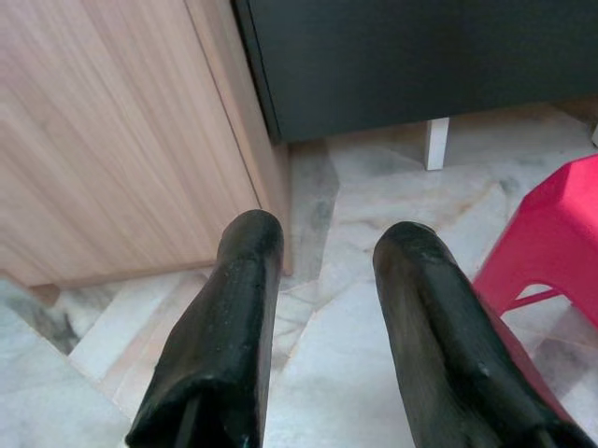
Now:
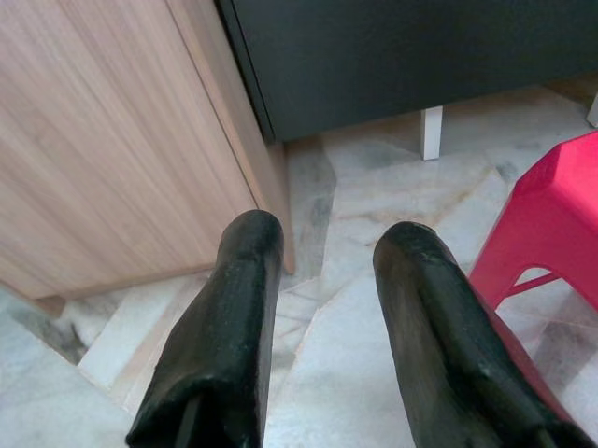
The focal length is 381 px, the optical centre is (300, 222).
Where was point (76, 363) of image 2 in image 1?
[67, 353]
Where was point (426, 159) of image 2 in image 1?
[429, 169]
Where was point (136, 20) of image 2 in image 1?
[152, 13]
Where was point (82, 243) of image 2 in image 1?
[81, 232]
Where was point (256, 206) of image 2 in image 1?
[259, 206]
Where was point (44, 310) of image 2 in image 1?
[38, 298]
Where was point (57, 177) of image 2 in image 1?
[61, 165]
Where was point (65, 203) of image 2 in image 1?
[67, 191]
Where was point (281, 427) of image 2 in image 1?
[270, 430]
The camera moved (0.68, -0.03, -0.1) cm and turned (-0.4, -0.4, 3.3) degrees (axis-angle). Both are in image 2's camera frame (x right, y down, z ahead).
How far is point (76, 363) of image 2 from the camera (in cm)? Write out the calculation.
Match in image 1: (67, 353)
Lens distortion: small
Without the rotation = (67, 353) rotated by (0.4, 0.4, -3.3) degrees = (79, 363)
Shift in x = 79 - 76 = 3 px, too small to triangulate
Depth: about 77.1 cm
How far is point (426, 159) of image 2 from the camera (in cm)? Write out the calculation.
Match in image 1: (429, 169)
Lens distortion: small
Without the rotation = (429, 169) rotated by (0.4, 0.4, -3.3) degrees = (429, 159)
Shift in x = 429 - 426 = 3 px, too small to triangulate
Depth: about 93.1 cm
